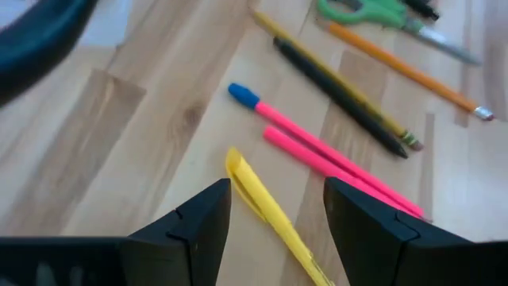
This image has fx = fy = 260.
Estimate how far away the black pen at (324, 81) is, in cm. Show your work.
Actual size ~ 14.6 cm
Edges: (275, 37), (407, 157)
Apparent size = sqrt((407 - 275)**2 + (157 - 37)**2) = 178 px
Distance from the camera = focal length * actual size / apparent size = 260 * 14.6 / 178 = 21.3 cm
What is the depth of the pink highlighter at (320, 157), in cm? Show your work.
Actual size ~ 2.1 cm
Edges: (313, 169), (328, 146)
Apparent size = sqrt((328 - 313)**2 + (169 - 146)**2) = 27 px
Distance from the camera = focal length * actual size / apparent size = 260 * 2.1 / 27 = 20.2 cm
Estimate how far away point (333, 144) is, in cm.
20.1
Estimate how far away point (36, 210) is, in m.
0.15
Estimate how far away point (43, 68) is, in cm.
17.0
